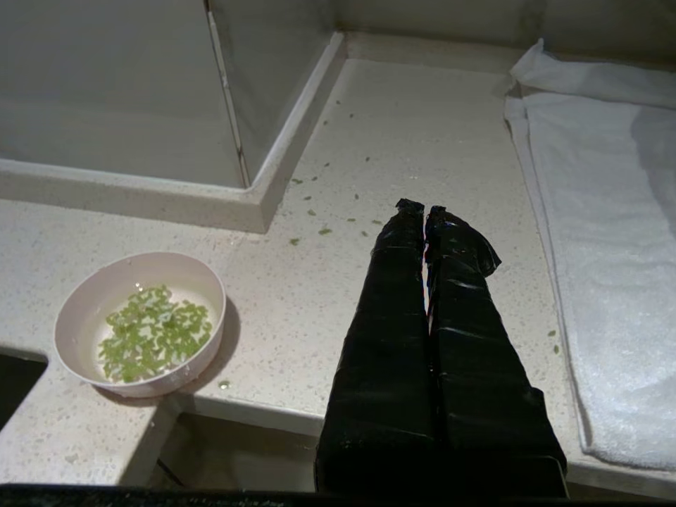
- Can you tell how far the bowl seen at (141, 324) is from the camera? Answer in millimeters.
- 378 millimeters
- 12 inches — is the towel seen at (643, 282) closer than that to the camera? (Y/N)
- N
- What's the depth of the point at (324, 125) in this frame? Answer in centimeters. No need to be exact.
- 61 centimeters
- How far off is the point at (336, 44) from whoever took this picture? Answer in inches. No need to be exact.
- 27 inches
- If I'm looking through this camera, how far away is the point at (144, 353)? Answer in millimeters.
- 361 millimeters
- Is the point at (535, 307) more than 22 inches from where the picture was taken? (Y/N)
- N
